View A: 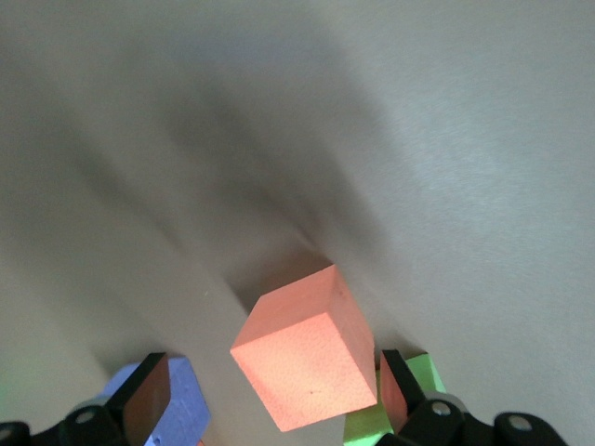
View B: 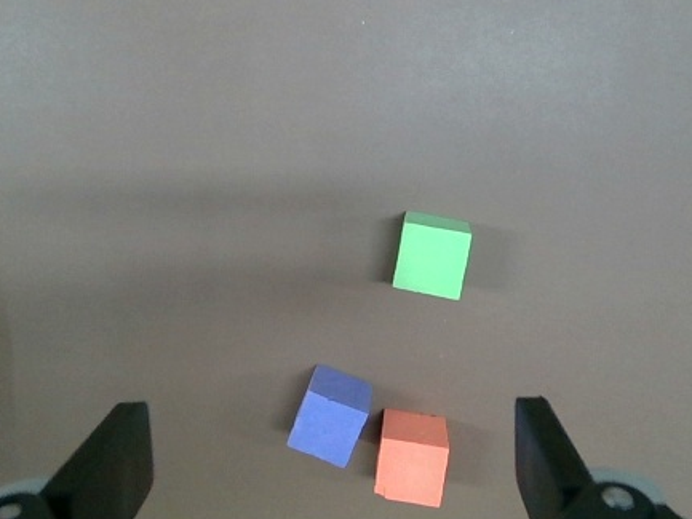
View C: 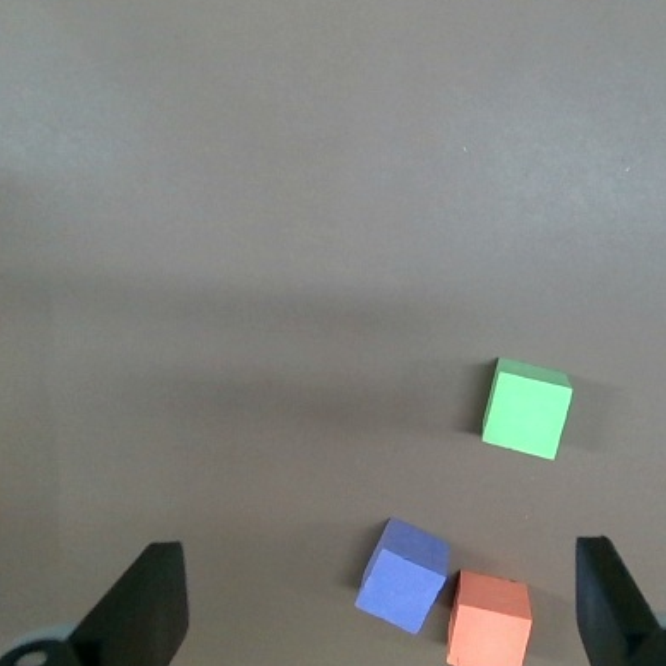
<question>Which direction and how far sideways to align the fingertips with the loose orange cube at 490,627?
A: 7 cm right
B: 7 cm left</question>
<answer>A</answer>
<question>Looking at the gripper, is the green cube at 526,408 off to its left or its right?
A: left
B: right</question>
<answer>B</answer>
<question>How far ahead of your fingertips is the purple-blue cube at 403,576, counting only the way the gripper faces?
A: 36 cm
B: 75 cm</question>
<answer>A</answer>
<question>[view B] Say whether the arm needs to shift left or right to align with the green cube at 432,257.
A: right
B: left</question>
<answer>A</answer>
